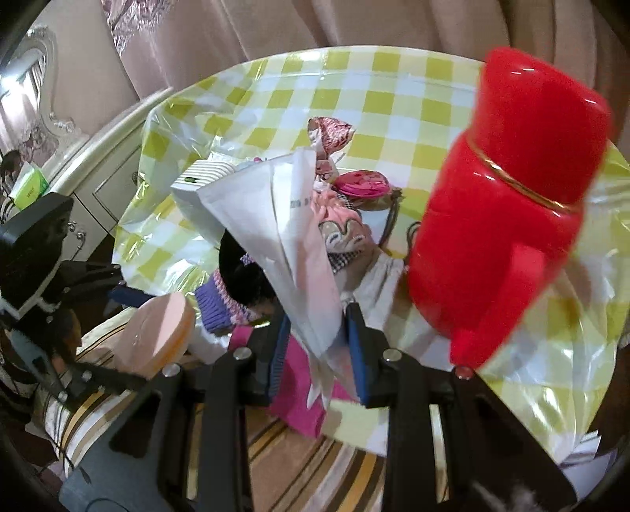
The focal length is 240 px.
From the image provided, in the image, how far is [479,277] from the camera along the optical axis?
0.126 meters

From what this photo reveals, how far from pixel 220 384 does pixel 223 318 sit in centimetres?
19.5

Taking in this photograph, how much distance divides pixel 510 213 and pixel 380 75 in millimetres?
451

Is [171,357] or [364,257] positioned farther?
[364,257]

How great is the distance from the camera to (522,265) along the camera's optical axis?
89mm

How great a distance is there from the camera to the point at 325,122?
0.265 m

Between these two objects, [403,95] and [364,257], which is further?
[403,95]

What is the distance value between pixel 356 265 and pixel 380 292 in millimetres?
42

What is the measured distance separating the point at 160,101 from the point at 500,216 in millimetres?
684

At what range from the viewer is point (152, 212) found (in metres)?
0.413

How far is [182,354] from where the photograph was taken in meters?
0.121

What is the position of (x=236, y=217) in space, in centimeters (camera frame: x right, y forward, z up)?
(-2.8, 8.0, 1.0)

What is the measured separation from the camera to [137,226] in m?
0.394

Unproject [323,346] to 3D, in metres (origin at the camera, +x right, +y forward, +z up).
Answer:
(0.003, 0.100, -0.043)

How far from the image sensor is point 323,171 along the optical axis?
0.294m

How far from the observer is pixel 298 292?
0.289ft

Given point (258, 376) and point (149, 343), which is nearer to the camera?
point (258, 376)

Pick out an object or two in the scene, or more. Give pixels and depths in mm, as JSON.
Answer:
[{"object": "tall red flask", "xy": [492, 236], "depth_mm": 106}, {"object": "white paper packet", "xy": [276, 221], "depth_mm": 81}]
